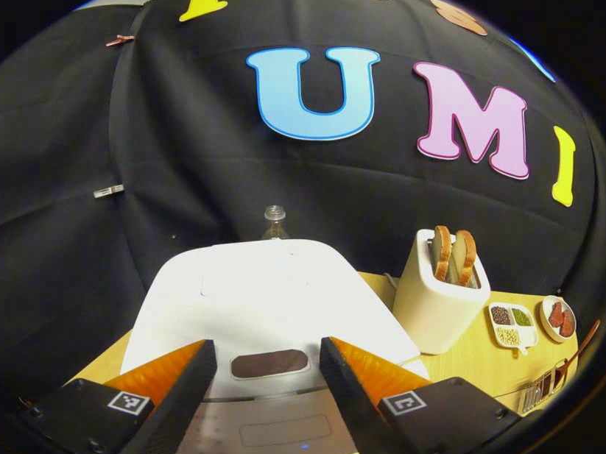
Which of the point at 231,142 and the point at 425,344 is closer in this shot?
the point at 425,344

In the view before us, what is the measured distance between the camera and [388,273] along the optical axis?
622mm

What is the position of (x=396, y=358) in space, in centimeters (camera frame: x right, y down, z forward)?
(8.0, 11.5, 15.0)

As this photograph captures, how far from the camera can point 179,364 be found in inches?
3.81

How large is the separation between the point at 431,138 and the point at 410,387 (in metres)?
0.554

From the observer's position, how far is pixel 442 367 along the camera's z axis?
25.3 cm

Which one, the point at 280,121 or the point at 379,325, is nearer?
the point at 379,325

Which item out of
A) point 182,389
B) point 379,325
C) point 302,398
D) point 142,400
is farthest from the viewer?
point 379,325

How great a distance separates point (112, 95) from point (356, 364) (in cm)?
95.1

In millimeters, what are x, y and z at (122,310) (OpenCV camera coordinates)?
(-677, 360, 648)

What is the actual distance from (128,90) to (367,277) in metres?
0.975

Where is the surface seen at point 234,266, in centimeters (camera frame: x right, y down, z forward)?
(-8.2, 5.4, 27.1)

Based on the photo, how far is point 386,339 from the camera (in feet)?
0.564

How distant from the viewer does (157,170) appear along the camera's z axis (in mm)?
613

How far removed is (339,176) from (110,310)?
91.7 centimetres

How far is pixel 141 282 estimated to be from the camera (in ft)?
2.391

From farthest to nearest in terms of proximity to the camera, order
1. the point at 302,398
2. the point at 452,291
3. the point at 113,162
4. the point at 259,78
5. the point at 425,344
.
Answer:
the point at 113,162, the point at 259,78, the point at 425,344, the point at 452,291, the point at 302,398

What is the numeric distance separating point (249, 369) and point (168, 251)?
0.748 m

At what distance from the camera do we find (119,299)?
0.637 meters

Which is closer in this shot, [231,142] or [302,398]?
[302,398]

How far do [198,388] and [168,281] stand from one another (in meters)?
0.177

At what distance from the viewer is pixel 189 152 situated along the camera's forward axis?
578 mm

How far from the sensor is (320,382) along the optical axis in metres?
0.129
